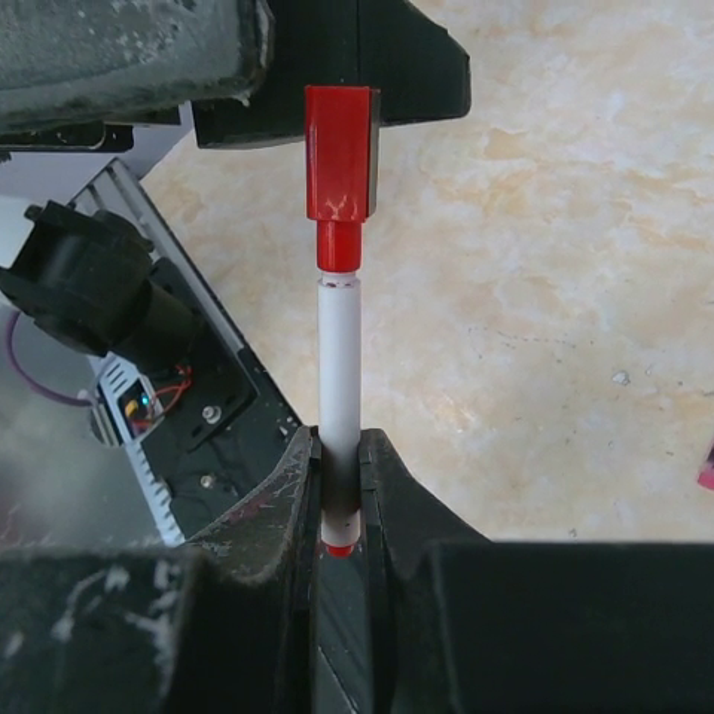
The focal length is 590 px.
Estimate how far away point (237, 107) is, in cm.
14.2
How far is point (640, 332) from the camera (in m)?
0.328
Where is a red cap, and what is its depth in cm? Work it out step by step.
Location: (341, 112)
Edges: (342, 87), (342, 271)
Apparent size = 271 - 87 = 184 px
Actual size ≈ 3.2 cm
Depth = focal length × actual size / apparent size = 590 × 3.2 / 184 = 10.3 cm
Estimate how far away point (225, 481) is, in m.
0.408
